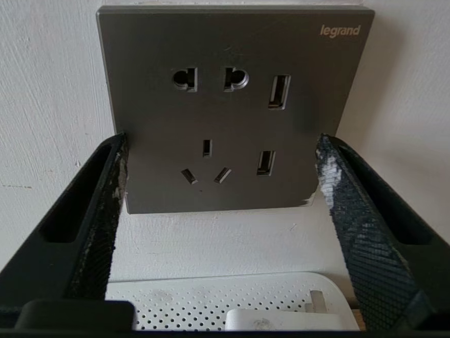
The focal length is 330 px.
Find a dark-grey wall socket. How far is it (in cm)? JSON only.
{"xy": [231, 74], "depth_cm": 11.6}
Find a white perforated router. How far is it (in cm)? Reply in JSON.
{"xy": [179, 303], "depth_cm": 20.3}
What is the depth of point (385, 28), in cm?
11.4
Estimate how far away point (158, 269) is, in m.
0.21
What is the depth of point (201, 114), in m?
0.12
